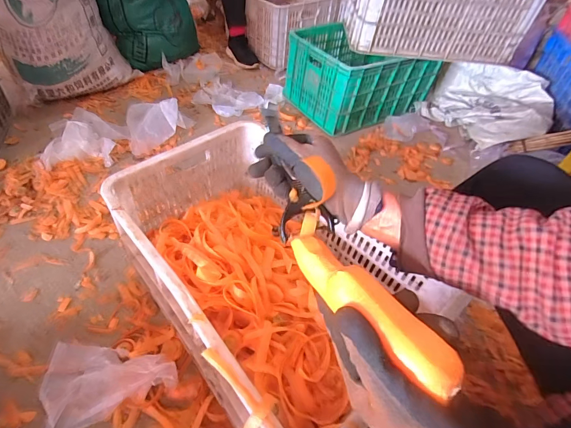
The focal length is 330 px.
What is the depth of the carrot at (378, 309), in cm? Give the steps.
Edge pixels: (291, 240), (461, 389)
Physical size ~ 19.6 cm
Size in the image = sqrt((461 - 291)**2 + (389 - 240)**2) = 226 px
Depth = focal length * physical size / size in the image = 330 * 19.6 / 226 = 28.6 cm
